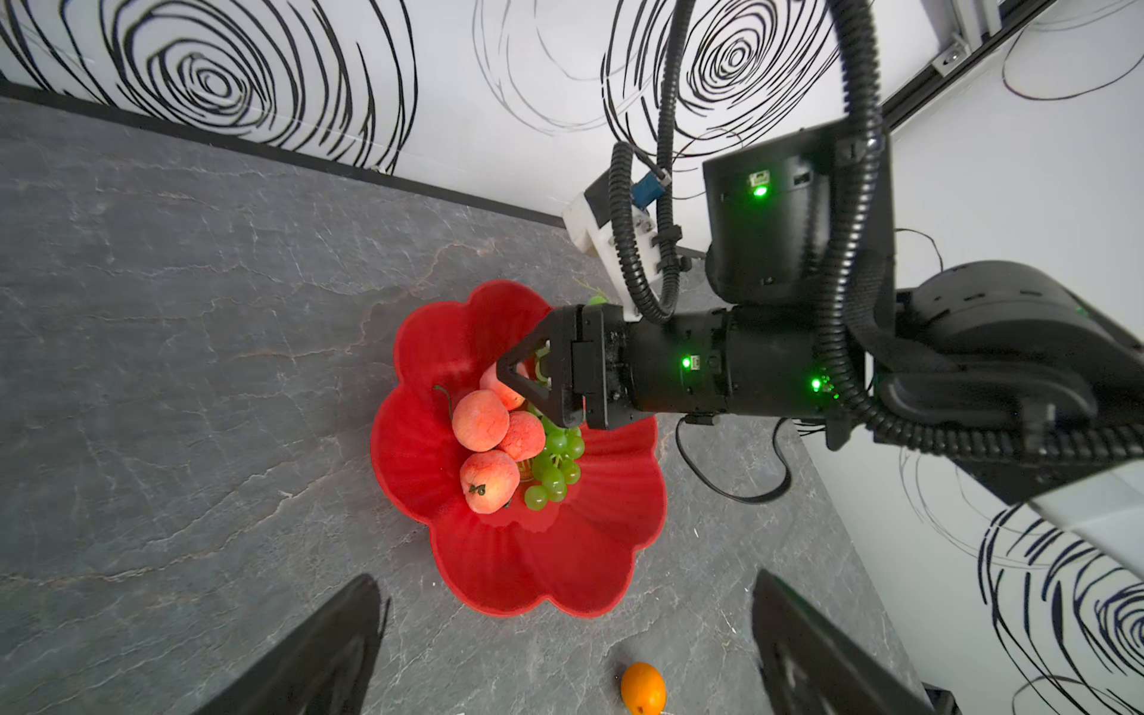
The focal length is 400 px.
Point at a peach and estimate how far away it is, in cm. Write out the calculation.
Pixel: (490, 475)
Endpoints: (462, 490), (518, 472)
Size in the image = √((518 − 462)² + (490 − 472)²) = 59 px
Real size ≈ 4.1 cm
Depth = focal length × real size / size in the image = 400 × 4.1 / 59 = 27.8 cm
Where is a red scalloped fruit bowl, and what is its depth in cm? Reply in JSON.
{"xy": [518, 557], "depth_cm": 29.3}
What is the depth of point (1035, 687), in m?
0.512
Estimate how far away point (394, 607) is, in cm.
25.2
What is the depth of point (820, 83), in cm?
52.7
